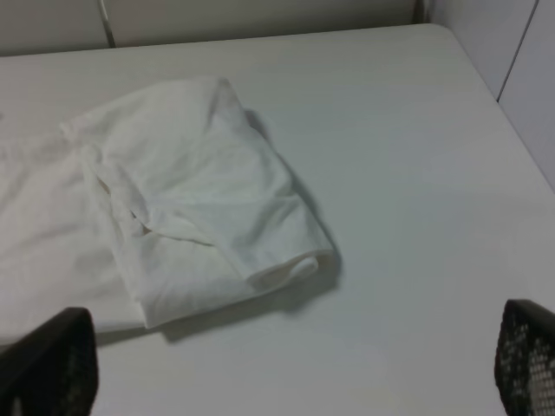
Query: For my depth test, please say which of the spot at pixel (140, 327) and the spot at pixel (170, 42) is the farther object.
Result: the spot at pixel (170, 42)
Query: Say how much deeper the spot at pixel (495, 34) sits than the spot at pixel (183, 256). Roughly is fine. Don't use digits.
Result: fifteen centimetres
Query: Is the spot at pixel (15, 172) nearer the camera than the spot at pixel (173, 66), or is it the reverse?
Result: the spot at pixel (15, 172)
